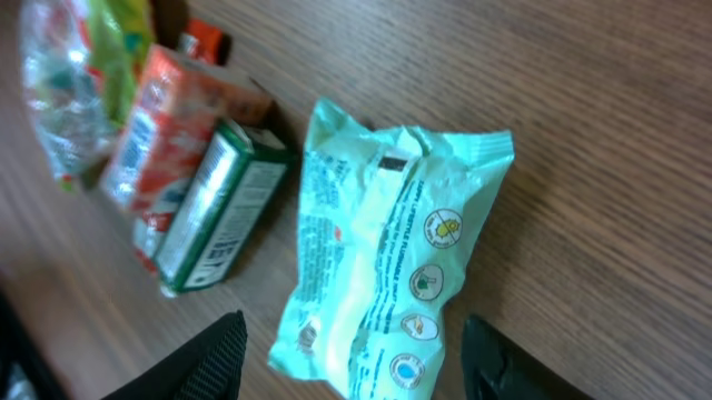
**Question:** Is the green packet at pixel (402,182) to the right of the white barcode label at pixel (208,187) or to the left of it, in the image?
**Answer:** right

**Question:** Which vertical direction in the image takes the gripper toward the green packet, down or up?
**Answer:** up

